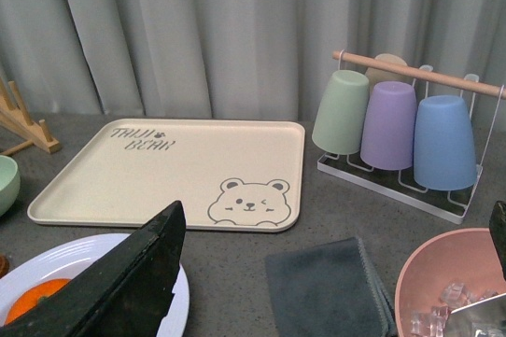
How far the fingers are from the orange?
0.436 meters.
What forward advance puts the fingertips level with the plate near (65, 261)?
0.211 meters.
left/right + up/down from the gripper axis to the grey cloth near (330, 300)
0.025 meters right / 0.287 meters down.
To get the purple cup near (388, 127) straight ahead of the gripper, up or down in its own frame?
Down.
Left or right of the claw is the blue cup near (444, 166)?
Right.
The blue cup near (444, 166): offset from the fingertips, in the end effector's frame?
0.169 meters right / 0.200 meters down / 0.294 meters forward.
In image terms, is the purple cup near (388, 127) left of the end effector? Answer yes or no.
No.
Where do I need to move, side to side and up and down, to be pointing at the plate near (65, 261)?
0.276 meters left / 0.275 meters down.
